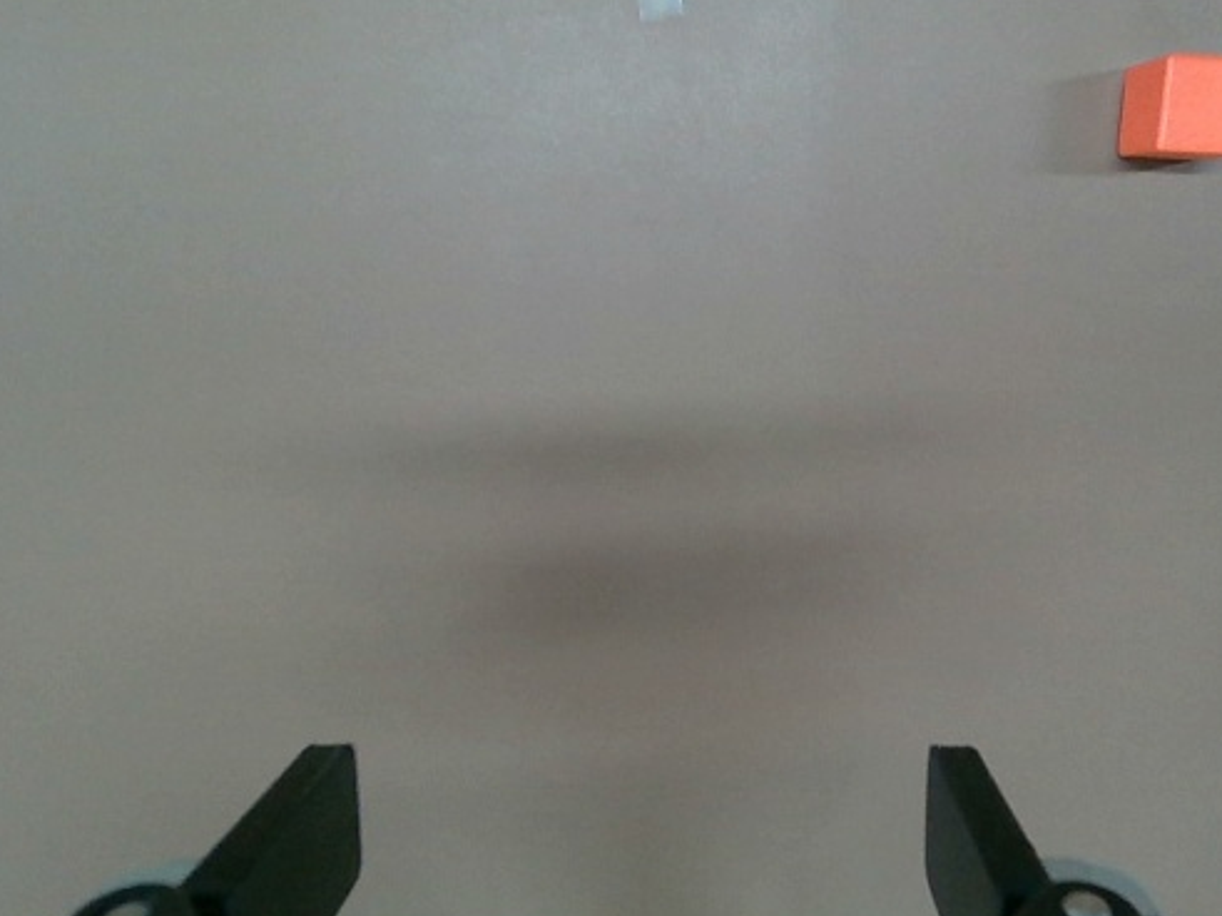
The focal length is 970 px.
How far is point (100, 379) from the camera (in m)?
0.549
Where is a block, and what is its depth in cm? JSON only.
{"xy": [1188, 103], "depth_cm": 49.7}
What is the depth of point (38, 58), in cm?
51.5
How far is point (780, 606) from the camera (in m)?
0.594
